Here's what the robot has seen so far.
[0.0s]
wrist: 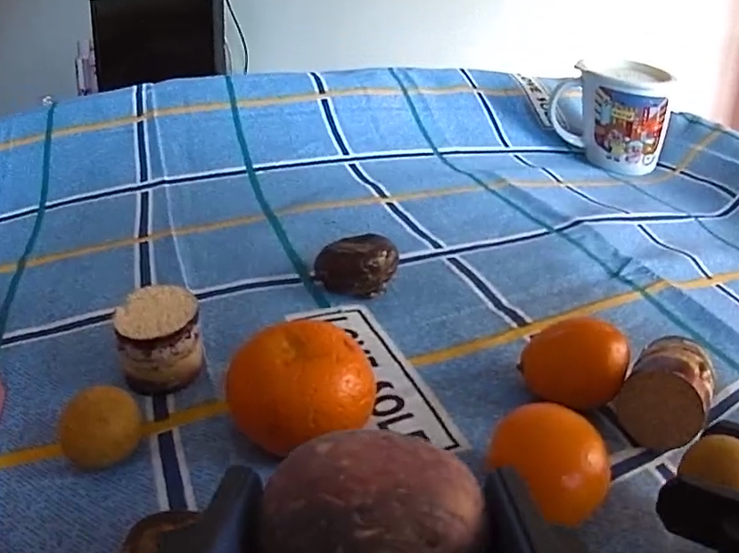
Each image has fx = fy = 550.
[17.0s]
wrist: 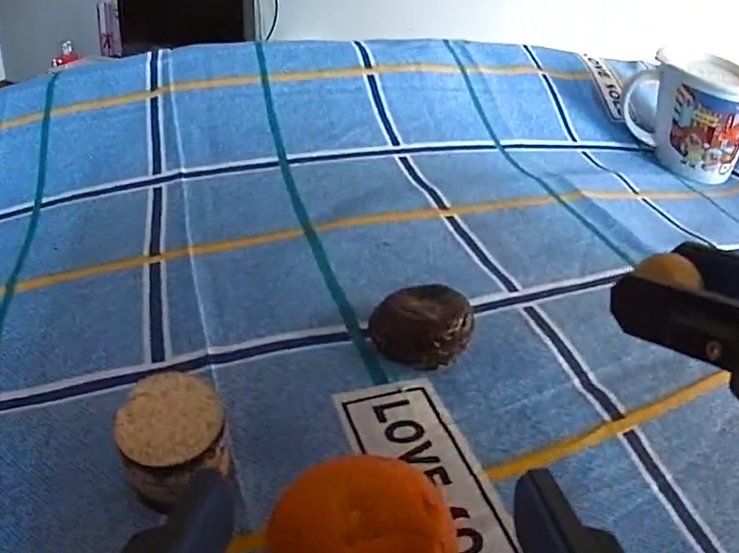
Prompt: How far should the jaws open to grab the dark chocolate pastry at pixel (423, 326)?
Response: about 0.037 m

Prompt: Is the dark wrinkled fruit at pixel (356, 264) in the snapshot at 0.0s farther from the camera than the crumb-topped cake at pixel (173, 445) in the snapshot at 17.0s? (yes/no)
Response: yes

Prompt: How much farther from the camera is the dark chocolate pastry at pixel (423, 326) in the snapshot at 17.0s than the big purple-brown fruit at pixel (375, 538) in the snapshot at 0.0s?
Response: 0.100 m

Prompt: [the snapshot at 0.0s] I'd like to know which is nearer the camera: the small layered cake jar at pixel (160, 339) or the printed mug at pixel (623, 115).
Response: the small layered cake jar

